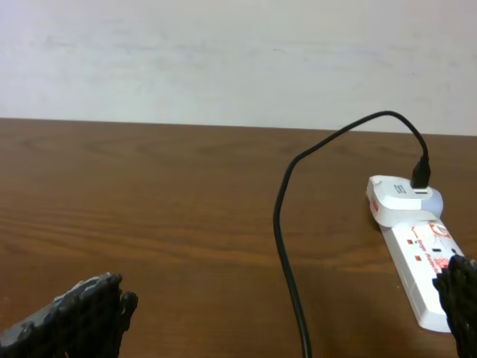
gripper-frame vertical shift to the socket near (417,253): Down by 4.8 inches.
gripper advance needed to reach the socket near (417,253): 7.0 inches.
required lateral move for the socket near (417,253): Right.
